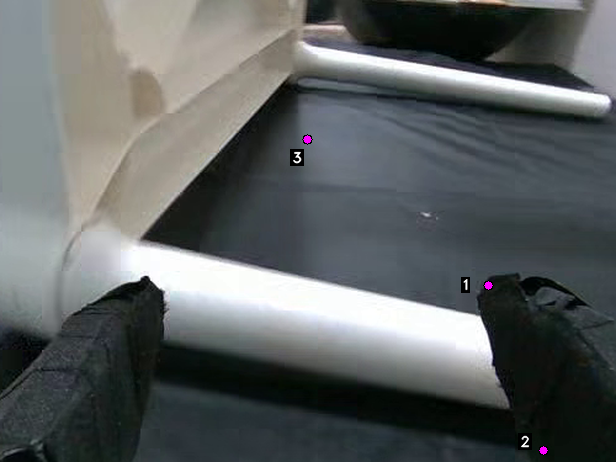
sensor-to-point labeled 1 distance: 10.7 centimeters
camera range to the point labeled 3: 42.7 centimeters
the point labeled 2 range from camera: 8.0 centimeters
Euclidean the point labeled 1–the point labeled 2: 3.6 centimeters
